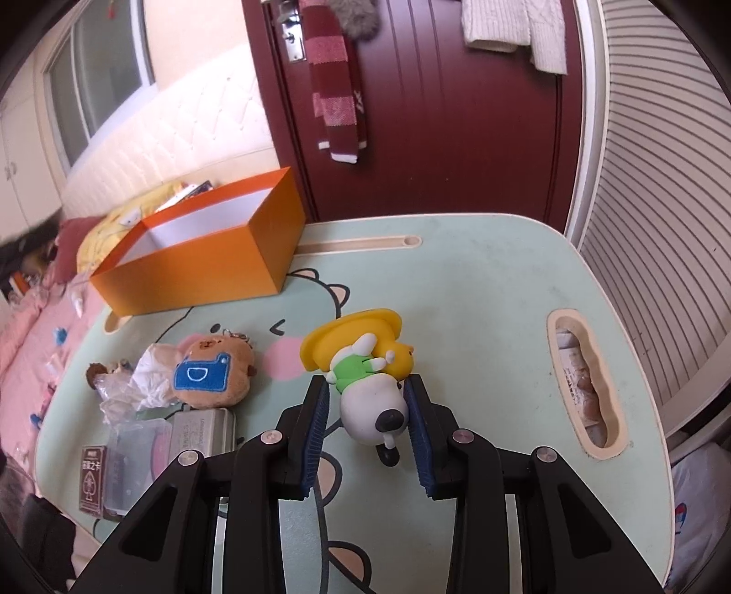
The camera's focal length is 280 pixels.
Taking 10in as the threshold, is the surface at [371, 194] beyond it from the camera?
Yes.

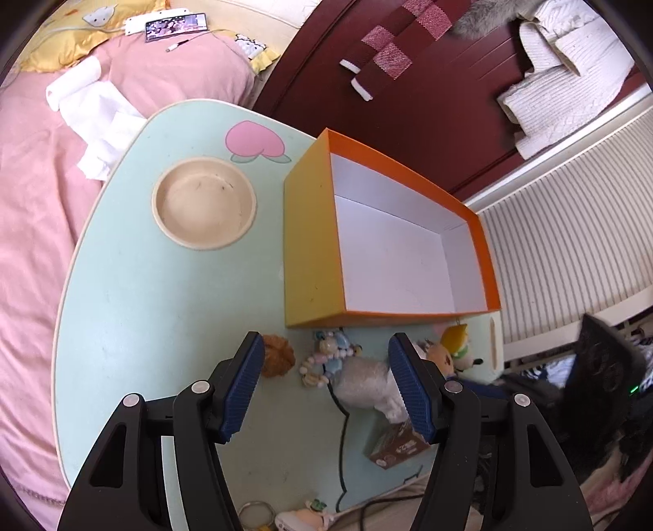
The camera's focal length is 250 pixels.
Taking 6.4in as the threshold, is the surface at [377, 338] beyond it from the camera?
Yes.

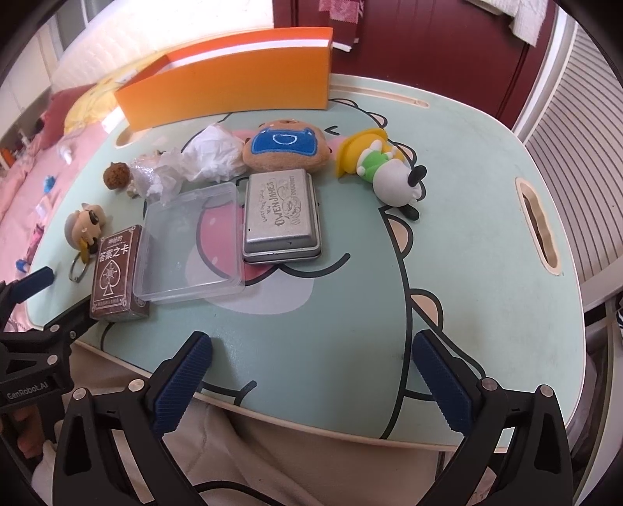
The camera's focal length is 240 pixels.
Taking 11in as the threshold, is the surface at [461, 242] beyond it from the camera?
No.

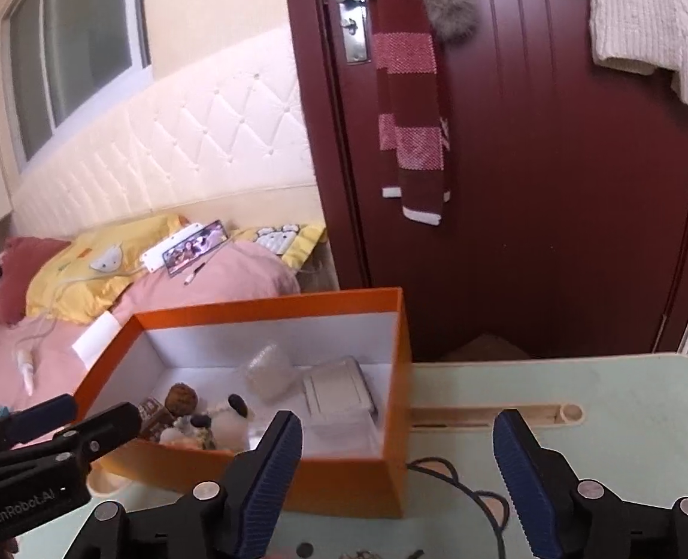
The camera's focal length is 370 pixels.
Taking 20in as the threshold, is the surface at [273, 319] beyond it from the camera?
No.

